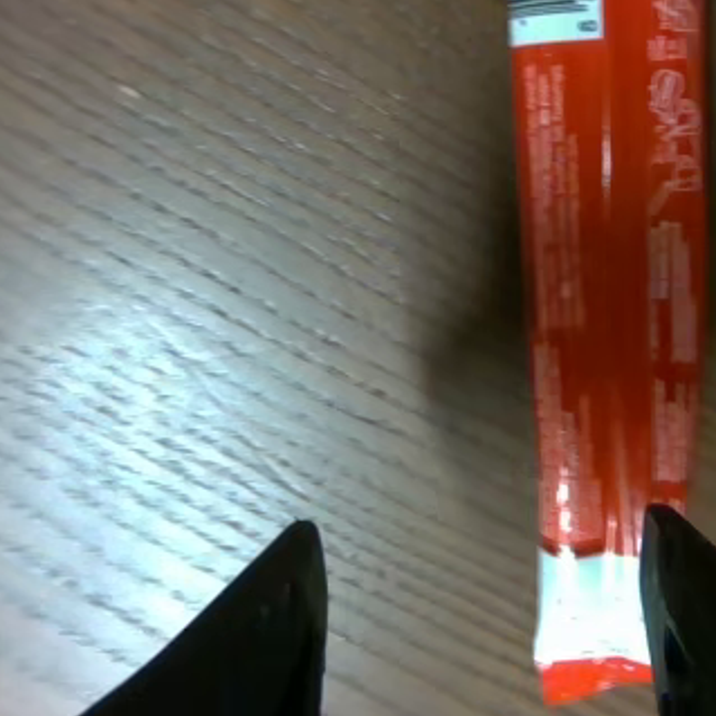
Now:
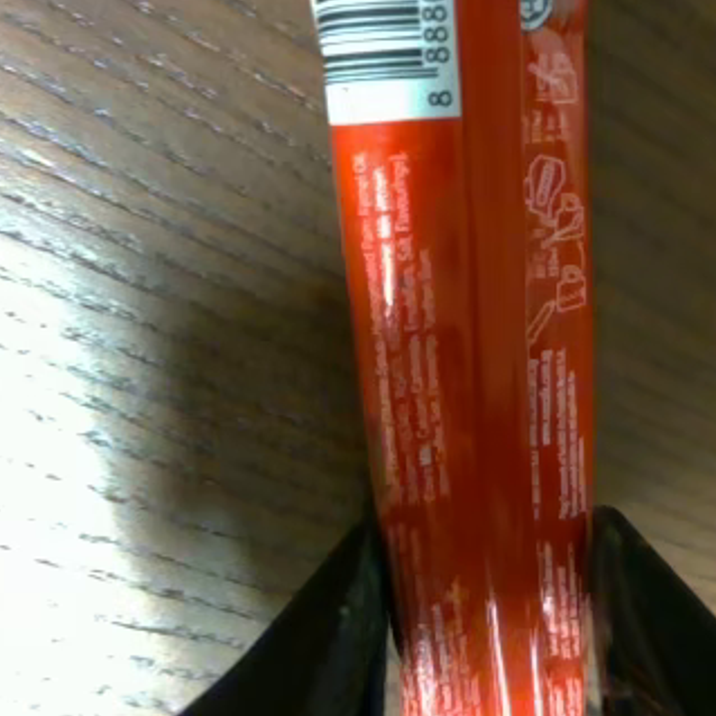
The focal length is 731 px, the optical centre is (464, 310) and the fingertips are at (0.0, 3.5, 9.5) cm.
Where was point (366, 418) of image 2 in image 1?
[525, 262]
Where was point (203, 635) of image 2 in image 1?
[394, 430]
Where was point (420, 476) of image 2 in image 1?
[561, 307]
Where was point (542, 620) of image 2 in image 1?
[653, 445]
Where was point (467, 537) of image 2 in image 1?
[595, 361]
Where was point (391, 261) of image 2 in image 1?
[547, 142]
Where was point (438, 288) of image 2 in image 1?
[581, 164]
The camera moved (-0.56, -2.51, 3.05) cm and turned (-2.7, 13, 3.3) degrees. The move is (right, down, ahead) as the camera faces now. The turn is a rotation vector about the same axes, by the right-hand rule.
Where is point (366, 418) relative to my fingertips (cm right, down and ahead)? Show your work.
Match in image 1: (525, 262)
Lens distortion: small
Corrected for the turn = (525, 262) rotated by (2.7, -13, -3.3) degrees = (354, 228)
Parallax in y = 228 - 418 = -190 px
Pixels from centre = 228 - 310 = -82 px
Depth = (focal length * move down - pixels from centre * move ahead) / parallax = (731 * (-2.51) - (-82) * 3.05) / (-190) = (-1834.81 - (-250.1)) / (-190) = -1584.71 / (-190) = 8.3 cm
Right of the camera = (x - centre x) * depth / focal length = (366 - 464) * 8.3 / 731 = -1.1 cm
Down from the camera = (y - centre y) * depth / focal length = (418 - 310) * 8.3 / 731 = 1.2 cm
Offset = (right, down, depth) - fingertips = (-1.1, 1.2, 8.3) - (0.0, 3.5, 9.5) = (-1.1, -2.3, -1.2) cm
Between the fingers? no
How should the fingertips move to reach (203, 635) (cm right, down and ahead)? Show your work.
Match in image 1: (394, 430)
Lens distortion: small
Corrected for the turn = (394, 430) rotated by (2.7, -13, -3.3) degrees = (228, 409)
Parallax in y = 409 - 635 = -226 px
Pixels from centre = 409 - 310 = 99 px
Depth = (focal length * move down - pixels from centre * move ahead) / parallax = (731 * (-2.51) - 99 * 3.05) / (-226) = (-1834.81 - 301.95) / (-226) = -2136.76 / (-226) = 9.5 cm
Right of the camera = (x - centre x) * depth / focal length = (203 - 464) * 9.5 / 731 = -3.4 cm
Down from the camera = (y - centre y) * depth / focal length = (635 - 310) * 9.5 / 731 = 4.2 cm
Offset = (right, down, depth) - fingertips = (-3.4, 4.2, 9.5) - (0.0, 3.5, 9.5) = (-3.4, 0.7, 0.0) cm
Between the fingers? maybe
